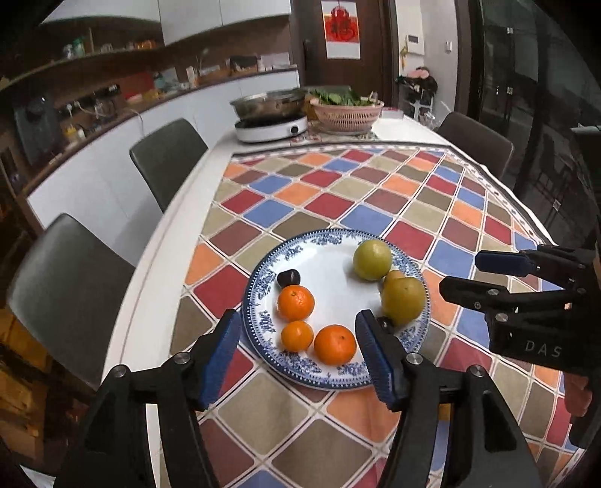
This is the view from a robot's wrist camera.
Where along the depth axis is the steel pan at (271,116), counting from the camera in centimeters? Answer: Around 62.9 centimeters
Give me the range from the camera to the blue-and-white plate at (259,296). Report lengths in centimeters. Answer: Around 27.2 centimeters
Tell me the distance between the camera and pixel (176,371). Report lengths in centimeters. Answer: Around 6.7 centimeters
